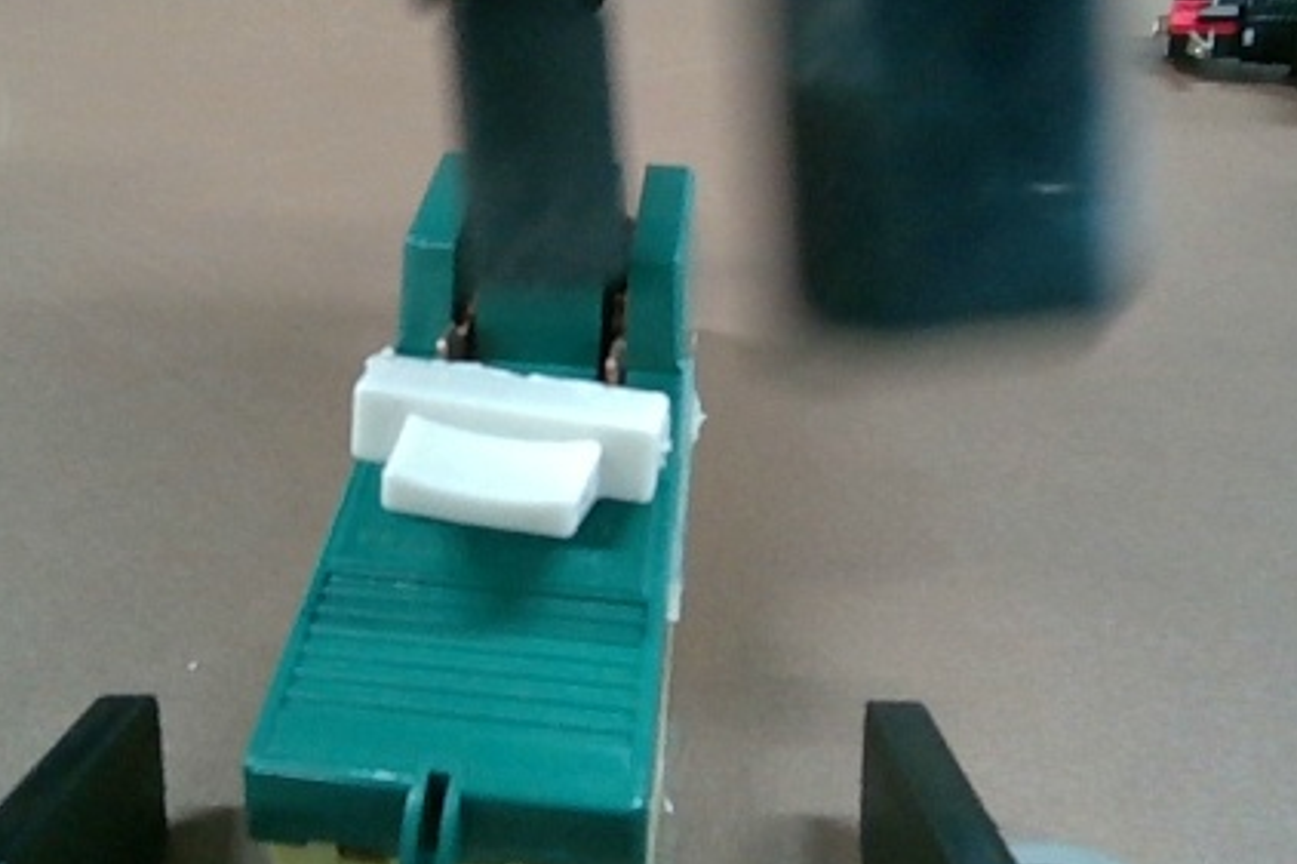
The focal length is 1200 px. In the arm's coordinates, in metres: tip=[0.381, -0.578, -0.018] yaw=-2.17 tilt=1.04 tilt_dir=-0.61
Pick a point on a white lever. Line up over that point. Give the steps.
White lever: at (502, 447)
Where the gripper would land: (512, 768)
Gap right in the image ≈ 0.000 m
Gap up in the image ≈ 0.017 m
Image right, in the arm's axes = (cos(yaw), sin(yaw)) = (cos(-2.17), sin(-2.17)) = (-0.564, -0.826)
Image up, in the arm's axes = (-sin(yaw), cos(yaw)) = (0.826, -0.564)
Move = gap right × image right + gap up × image up = 0.000 × (-0.564, -0.826) + 0.017 × (0.826, -0.564) = (0.014, -0.010) m
New position = tip + move = (0.381, -0.578) + (0.014, -0.010) = (0.395, -0.588) m
Distance to move = √(0.014² + (-0.010)²) = 0.017 m
Lined up before the move (within 0.02 m)? 0.017 < 0.02, so yes
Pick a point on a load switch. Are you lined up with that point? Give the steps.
Load switch: at (484, 674)
Where the gripper would land: (512, 768)
Gap right in the image ≈ -0.002 m
Gap up in the image ≈ -0.012 m (measured parallel to the ground, though from here the point appears above the landing spot)
Image right, in the arm's axes = (cos(yaw), sin(yaw)) = (cos(-2.17), sin(-2.17)) = (-0.564, -0.826)
Image up, in the arm's axes = (-sin(yaw), cos(yaw)) = (0.826, -0.564)
Move = gap right × image right + gap up × image up = -0.002 × (-0.564, -0.826) + (-0.012) × (0.826, -0.564) = (-0.009, 0.008) m
New position = tip + move = (0.381, -0.578) + (-0.009, 0.008) = (0.372, -0.570) m
Distance to move = √((-0.009)² + 0.008²) = 0.012 m
Lined up (within 0.02 m)? 0.012 < 0.02, so yes
